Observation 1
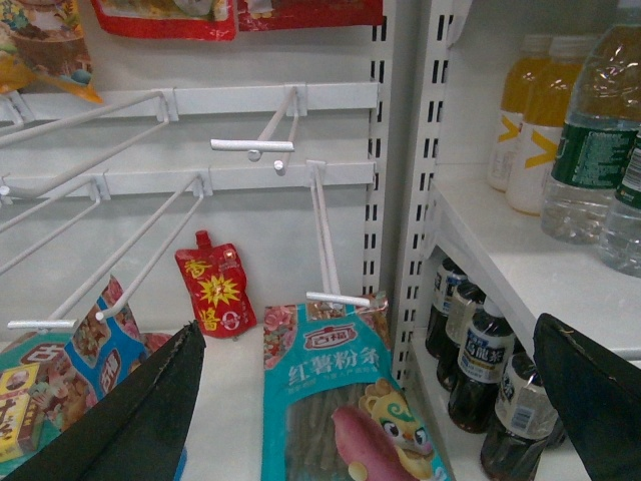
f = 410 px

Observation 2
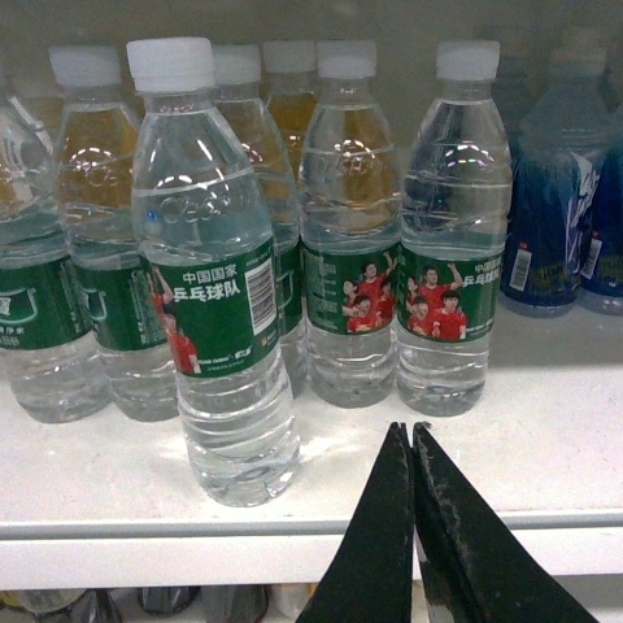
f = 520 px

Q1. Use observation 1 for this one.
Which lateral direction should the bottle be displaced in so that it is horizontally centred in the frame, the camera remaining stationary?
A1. left

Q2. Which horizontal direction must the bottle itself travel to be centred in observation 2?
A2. right

